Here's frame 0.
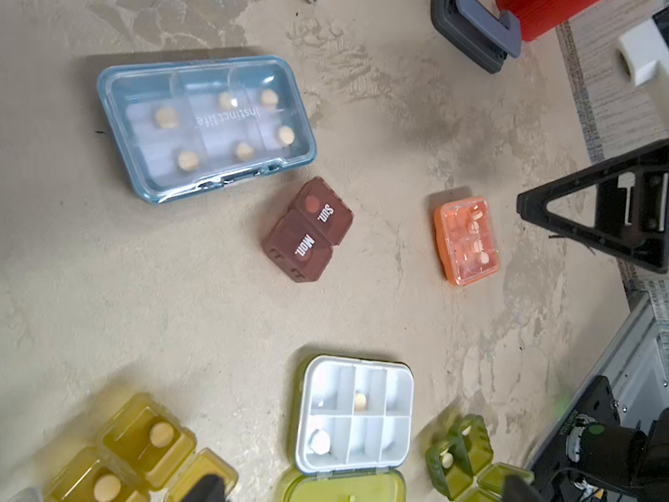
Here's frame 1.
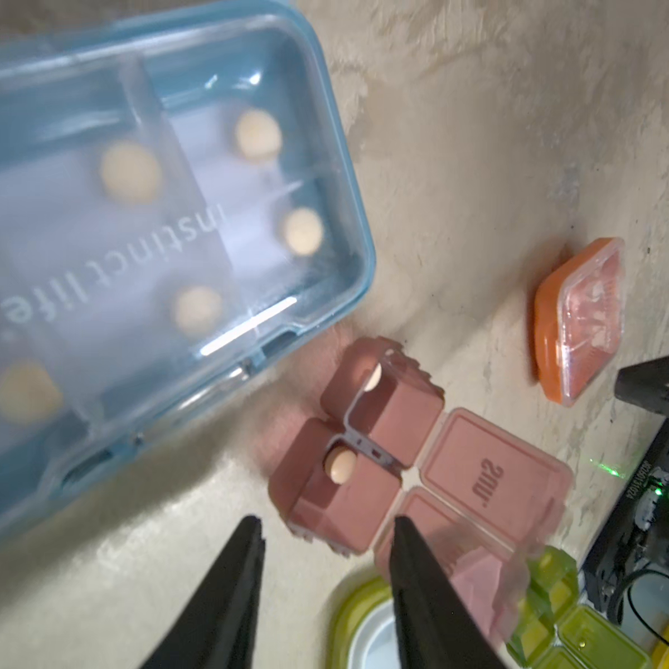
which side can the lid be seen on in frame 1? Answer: right
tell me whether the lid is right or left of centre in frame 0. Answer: left
